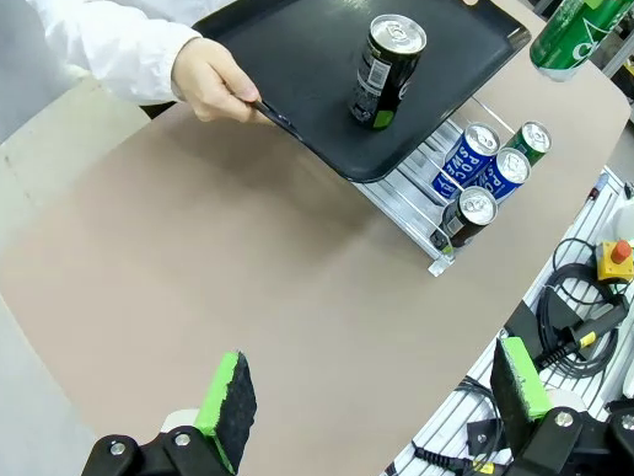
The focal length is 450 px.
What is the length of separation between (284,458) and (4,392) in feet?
4.233

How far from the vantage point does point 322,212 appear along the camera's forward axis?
633 mm

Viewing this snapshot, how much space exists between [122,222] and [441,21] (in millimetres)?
554

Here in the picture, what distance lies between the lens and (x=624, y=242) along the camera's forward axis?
73.0 cm

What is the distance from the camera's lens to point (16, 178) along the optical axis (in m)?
1.495

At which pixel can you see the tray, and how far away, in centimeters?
(301, 20), 57.4 centimeters

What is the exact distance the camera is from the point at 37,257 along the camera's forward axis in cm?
55.7

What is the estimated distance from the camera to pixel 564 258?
824mm

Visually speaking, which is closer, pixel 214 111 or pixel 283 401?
pixel 214 111

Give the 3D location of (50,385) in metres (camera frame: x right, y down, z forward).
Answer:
(-0.897, 0.495, 1.255)

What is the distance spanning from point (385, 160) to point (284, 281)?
21.0cm

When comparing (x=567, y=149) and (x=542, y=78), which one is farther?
(x=542, y=78)

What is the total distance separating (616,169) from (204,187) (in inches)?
83.05

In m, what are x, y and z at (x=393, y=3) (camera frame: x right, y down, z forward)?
(0.114, -0.357, 0.606)

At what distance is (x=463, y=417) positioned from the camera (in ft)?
2.264

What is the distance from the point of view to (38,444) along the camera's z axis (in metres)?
1.177

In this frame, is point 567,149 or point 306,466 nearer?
point 306,466

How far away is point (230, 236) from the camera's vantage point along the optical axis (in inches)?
23.77
